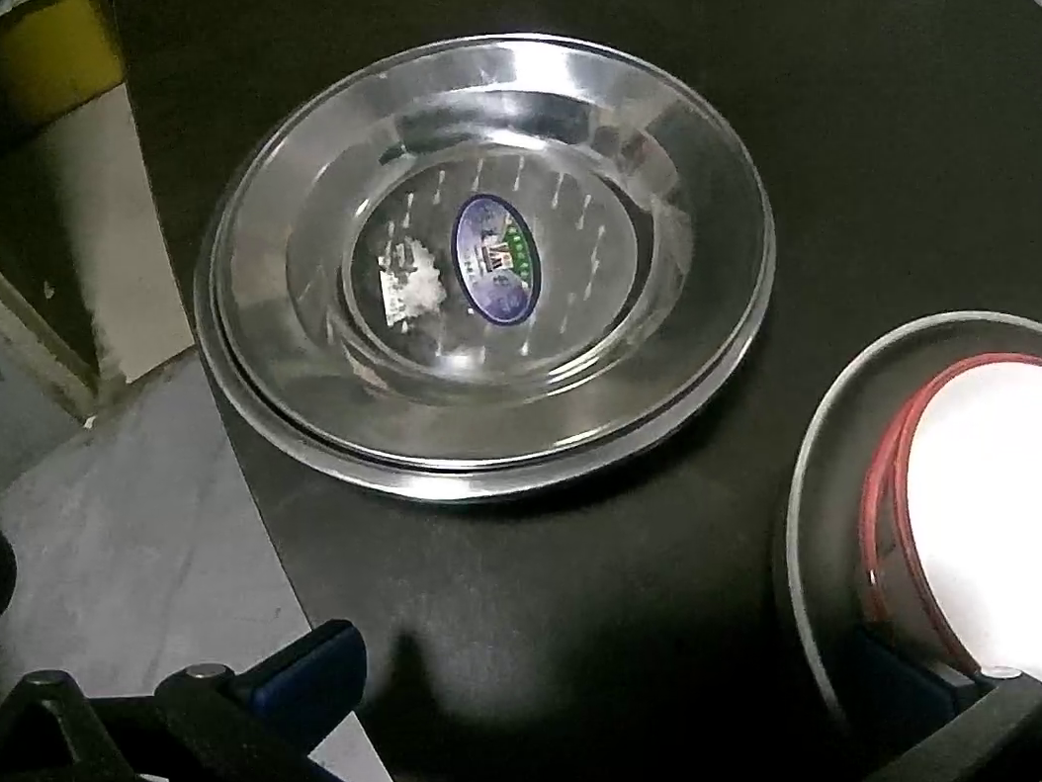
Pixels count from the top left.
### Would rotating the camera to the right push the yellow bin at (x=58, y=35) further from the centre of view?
yes

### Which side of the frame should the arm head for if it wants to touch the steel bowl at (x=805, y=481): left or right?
right

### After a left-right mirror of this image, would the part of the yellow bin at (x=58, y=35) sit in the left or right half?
right

